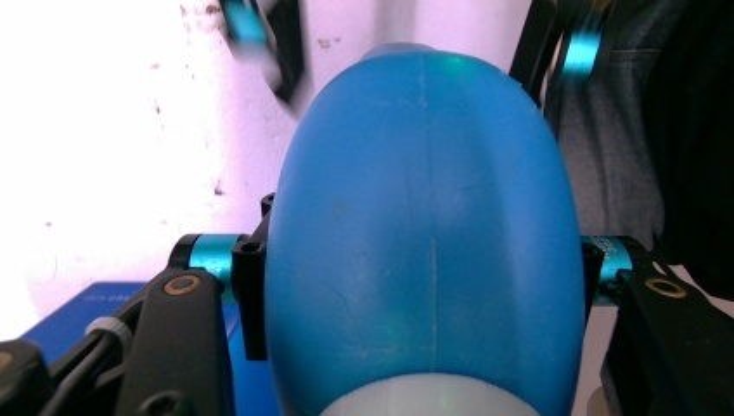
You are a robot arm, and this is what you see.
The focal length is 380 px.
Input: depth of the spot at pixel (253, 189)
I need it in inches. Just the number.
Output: 12
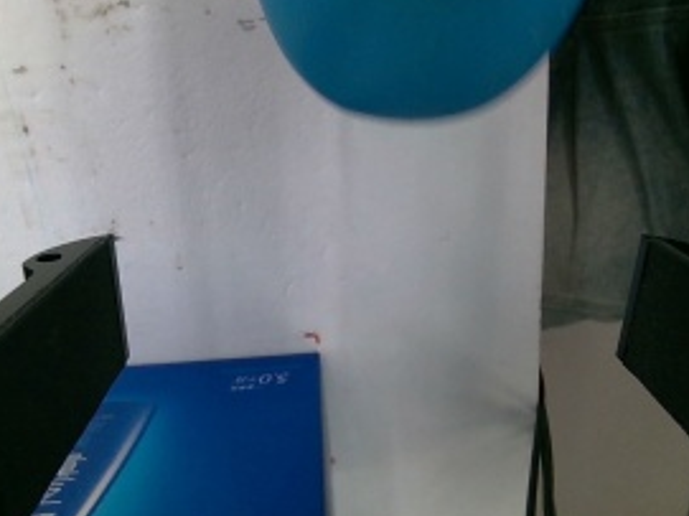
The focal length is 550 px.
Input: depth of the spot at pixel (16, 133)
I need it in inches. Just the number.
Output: 12
